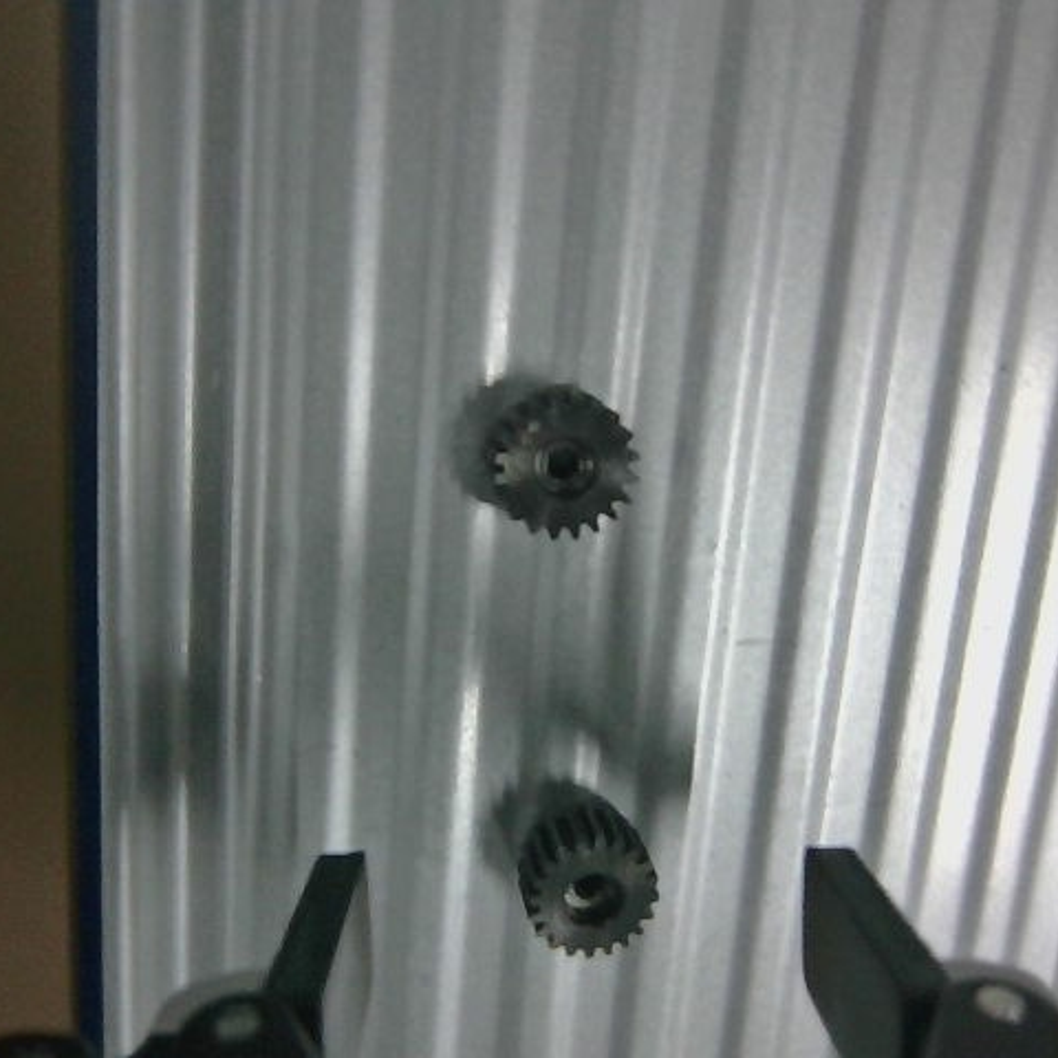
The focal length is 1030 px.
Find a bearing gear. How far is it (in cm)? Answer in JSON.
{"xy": [587, 880], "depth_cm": 16.9}
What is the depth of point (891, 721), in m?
0.177
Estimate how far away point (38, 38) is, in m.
0.144
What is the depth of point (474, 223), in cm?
15.4
